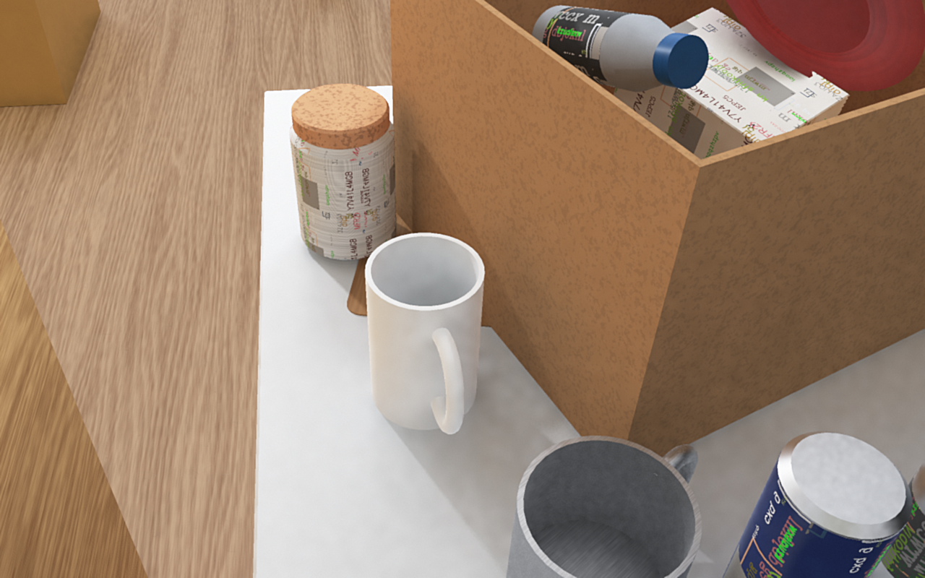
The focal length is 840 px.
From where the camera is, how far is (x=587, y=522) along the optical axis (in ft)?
1.550

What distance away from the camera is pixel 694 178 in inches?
14.04

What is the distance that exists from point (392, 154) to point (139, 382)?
1.350 m

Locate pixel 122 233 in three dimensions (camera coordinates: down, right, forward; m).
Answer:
(-0.140, -0.863, 2.129)

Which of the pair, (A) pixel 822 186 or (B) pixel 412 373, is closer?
(A) pixel 822 186

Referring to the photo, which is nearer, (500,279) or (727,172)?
(727,172)

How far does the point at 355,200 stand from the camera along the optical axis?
59.7 cm

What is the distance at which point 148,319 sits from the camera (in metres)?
1.901

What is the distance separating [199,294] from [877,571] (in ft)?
5.712

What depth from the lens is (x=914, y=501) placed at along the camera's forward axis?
1.372 ft

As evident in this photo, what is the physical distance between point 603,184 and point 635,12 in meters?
0.327

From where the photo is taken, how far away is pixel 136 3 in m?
3.161

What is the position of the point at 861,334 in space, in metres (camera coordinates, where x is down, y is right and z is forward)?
(0.030, 0.263, 0.552)

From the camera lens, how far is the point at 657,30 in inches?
19.08

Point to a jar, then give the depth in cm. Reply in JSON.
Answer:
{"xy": [344, 170], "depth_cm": 57.8}

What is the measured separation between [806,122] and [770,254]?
142mm

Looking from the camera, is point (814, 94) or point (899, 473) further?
point (814, 94)

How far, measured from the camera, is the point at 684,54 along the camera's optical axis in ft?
1.543
